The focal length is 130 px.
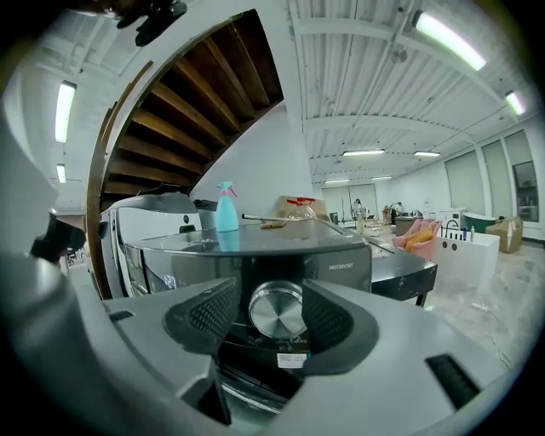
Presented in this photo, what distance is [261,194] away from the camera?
1702mm

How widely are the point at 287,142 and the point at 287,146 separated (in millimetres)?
67

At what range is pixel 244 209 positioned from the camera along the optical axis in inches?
68.06

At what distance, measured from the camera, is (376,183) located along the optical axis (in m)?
4.35

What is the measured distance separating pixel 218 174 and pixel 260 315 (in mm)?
1937

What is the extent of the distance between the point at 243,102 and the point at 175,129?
843 millimetres

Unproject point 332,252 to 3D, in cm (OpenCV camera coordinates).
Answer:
(5.9, 3.8, 11.6)

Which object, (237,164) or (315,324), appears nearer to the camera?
(315,324)

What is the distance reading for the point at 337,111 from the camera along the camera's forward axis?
6.017ft

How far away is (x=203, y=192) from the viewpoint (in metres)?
1.79

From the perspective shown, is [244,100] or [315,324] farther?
[244,100]

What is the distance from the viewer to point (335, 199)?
5389mm

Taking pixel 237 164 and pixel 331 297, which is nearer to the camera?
pixel 331 297

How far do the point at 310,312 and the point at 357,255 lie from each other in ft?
0.23

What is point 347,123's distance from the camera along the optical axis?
1.99 m

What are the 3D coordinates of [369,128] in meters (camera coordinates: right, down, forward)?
(2.237, -2.007, 2.196)

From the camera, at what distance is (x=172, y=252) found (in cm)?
15.7

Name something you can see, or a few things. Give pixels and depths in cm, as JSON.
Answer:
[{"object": "round brushed-metal dial", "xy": [276, 310], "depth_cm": 10.6}]
